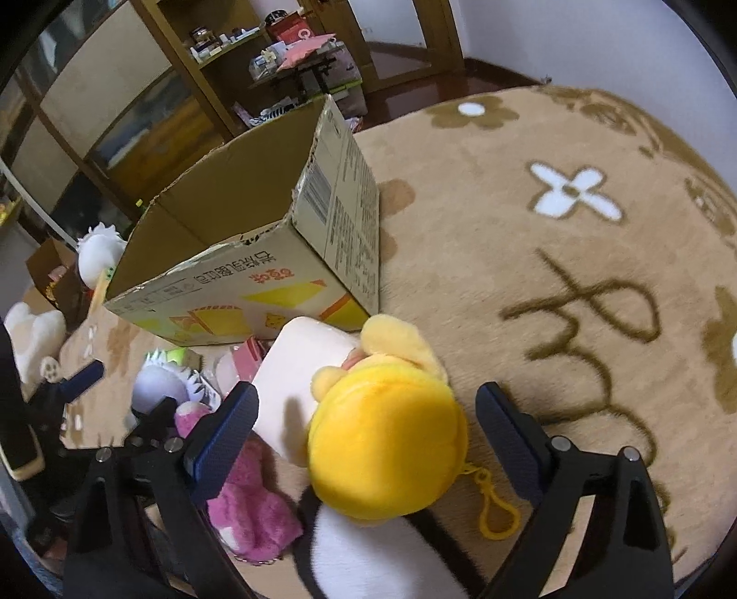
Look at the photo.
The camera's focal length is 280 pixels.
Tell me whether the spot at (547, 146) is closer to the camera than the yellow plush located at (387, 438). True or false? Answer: False
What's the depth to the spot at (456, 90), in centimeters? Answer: 129.1 cm
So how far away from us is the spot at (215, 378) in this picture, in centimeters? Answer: 20.2 cm
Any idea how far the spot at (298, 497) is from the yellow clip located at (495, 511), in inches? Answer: 5.0 in
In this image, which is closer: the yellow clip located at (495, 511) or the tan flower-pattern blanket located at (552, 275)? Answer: The yellow clip
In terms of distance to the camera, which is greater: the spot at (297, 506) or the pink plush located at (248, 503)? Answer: The spot at (297, 506)
